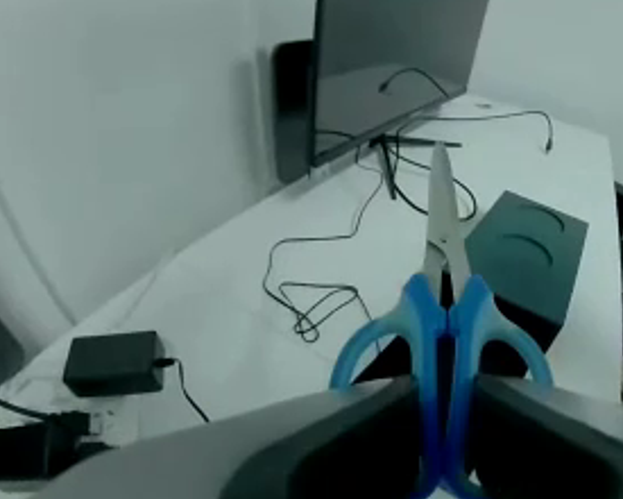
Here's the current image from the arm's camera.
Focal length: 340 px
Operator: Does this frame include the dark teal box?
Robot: yes
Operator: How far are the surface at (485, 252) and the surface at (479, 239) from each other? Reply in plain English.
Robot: The distance from the surface at (485, 252) to the surface at (479, 239) is 27 millimeters.
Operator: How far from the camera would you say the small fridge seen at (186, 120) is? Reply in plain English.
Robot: There isn't a small fridge in this view.
